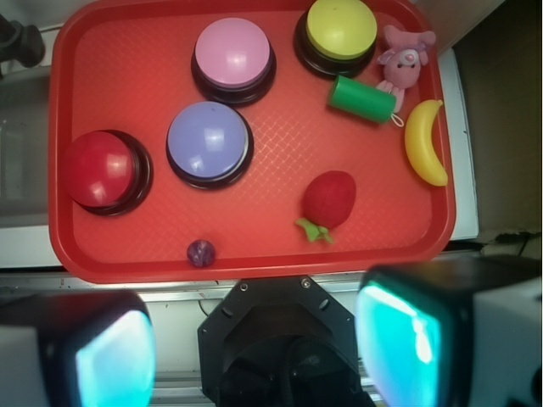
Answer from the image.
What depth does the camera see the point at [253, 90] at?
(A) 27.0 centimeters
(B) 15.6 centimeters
A
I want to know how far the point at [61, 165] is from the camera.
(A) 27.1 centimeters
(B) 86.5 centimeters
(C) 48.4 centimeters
A
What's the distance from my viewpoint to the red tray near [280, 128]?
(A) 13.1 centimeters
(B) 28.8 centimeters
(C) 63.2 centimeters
B
